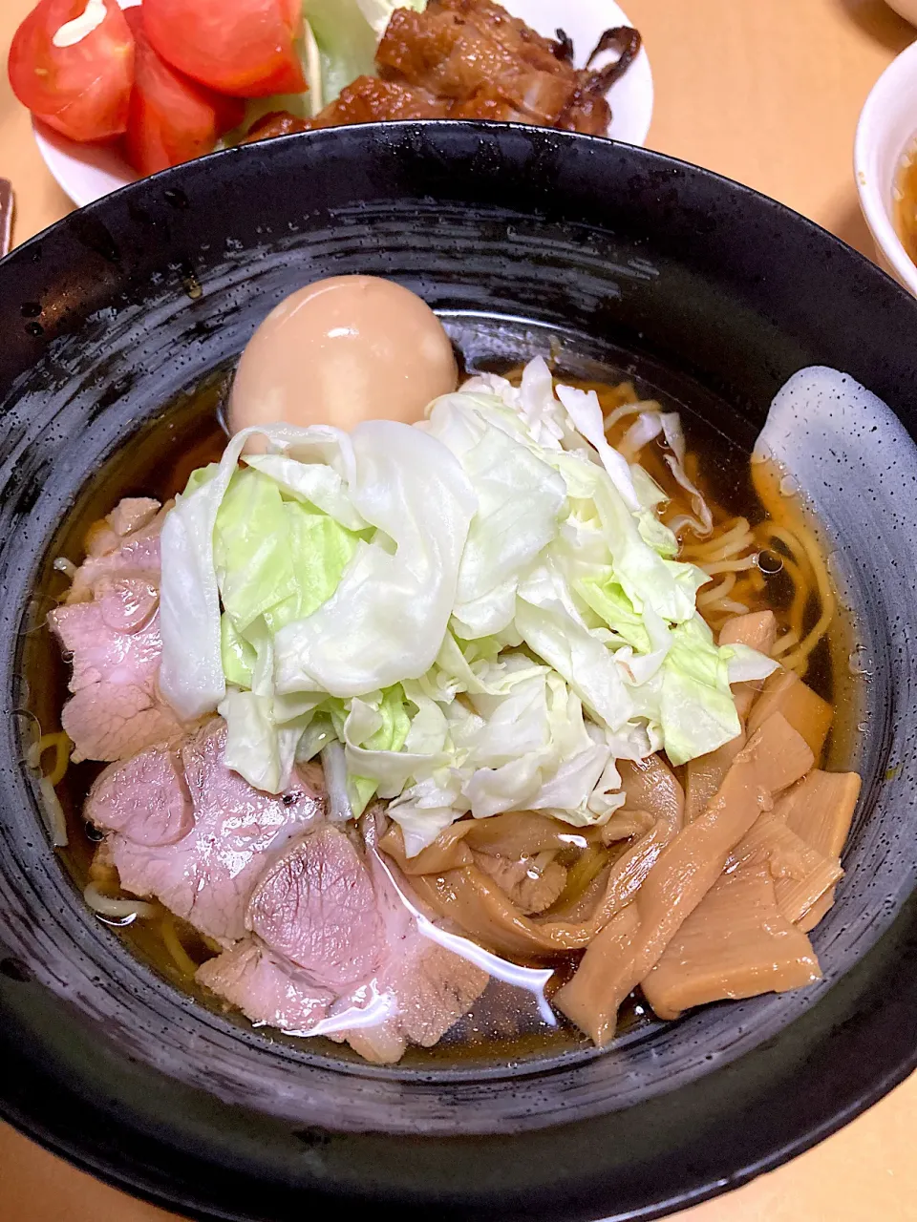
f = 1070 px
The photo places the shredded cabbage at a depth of 7.6 inches.
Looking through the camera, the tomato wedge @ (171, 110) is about 9.9 inches away.
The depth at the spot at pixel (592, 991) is 7.5 inches.
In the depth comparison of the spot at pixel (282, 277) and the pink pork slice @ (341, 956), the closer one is the pink pork slice @ (341, 956).
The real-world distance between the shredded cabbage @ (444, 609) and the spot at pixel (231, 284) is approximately 3.7 inches.
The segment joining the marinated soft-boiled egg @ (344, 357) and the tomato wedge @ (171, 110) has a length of 3.3 inches.
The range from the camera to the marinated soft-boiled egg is 8.7 inches.
